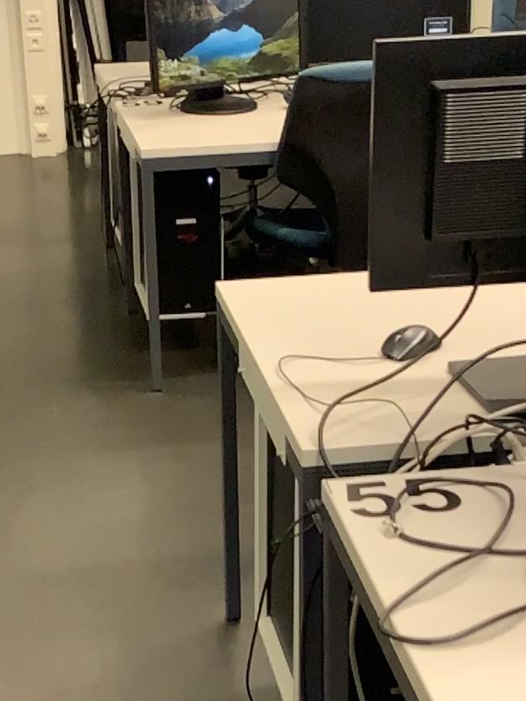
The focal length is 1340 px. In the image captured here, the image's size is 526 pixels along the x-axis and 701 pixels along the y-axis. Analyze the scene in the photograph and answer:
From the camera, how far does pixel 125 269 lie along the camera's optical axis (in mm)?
4057

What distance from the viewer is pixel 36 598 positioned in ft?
9.43

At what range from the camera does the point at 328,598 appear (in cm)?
184

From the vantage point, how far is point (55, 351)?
4289mm

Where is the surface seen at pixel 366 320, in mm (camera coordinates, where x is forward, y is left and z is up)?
(2301, -175, 52)

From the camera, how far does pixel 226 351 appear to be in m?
2.68

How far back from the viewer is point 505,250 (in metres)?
1.94

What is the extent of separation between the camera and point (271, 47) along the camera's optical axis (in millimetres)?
4310

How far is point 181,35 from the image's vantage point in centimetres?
420

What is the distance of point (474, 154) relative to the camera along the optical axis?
1900mm
